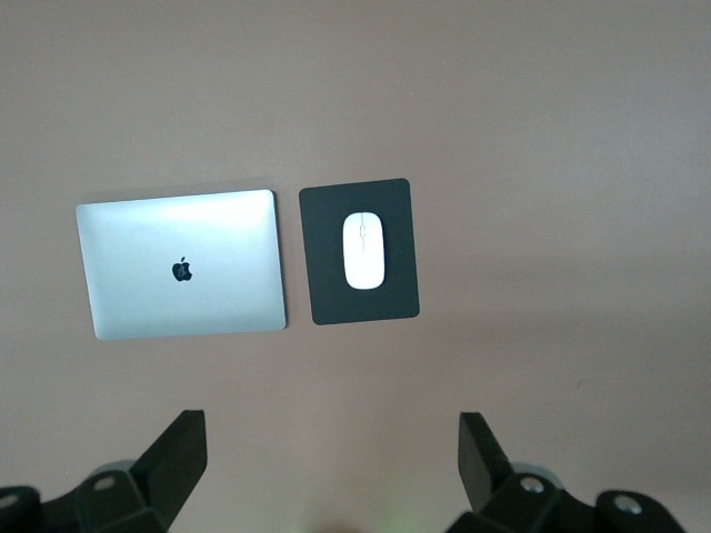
<question>If a gripper can open just wide enough to grasp the mouse, can it open wide enough to grasp the silver laptop?</question>
<answer>no</answer>
<question>Would the mouse overhang the gripper more than the silver laptop does?</question>
<answer>no</answer>
<question>Is it wrong to say that the mouse sits left of the silver laptop from the camera's point of view?</question>
<answer>yes</answer>
<question>Asked which side of the mouse the silver laptop is on, which answer would be a lie, left or right?</question>
<answer>right</answer>
